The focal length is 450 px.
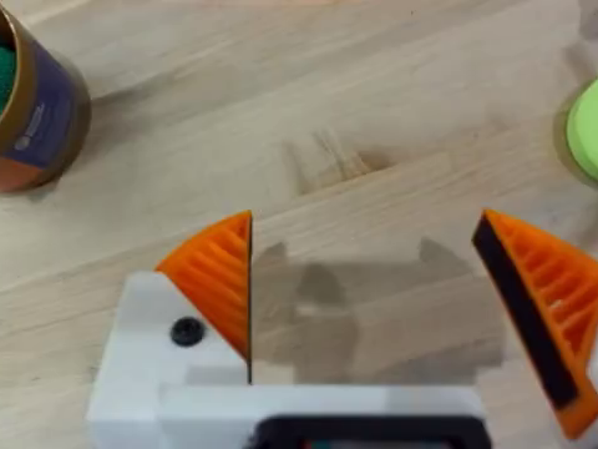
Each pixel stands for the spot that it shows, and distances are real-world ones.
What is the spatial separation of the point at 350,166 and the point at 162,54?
163 millimetres

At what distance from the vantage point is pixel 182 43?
13.12 inches

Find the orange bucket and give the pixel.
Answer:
(39,119)

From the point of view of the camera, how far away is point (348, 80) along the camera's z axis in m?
0.321

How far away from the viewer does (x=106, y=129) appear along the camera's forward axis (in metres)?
0.323

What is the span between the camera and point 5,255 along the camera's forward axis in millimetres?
304

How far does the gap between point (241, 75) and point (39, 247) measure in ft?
0.621

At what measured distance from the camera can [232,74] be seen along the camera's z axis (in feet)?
1.081

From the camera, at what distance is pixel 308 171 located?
32.1cm

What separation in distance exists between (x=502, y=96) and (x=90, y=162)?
29.2 centimetres

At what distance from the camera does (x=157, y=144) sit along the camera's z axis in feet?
1.061

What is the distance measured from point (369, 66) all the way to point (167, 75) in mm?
144

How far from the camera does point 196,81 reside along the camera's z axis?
0.325m

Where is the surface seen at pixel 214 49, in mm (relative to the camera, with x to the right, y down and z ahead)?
(-62, -129, 333)

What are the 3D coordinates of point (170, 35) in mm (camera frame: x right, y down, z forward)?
(-97, -141, 334)
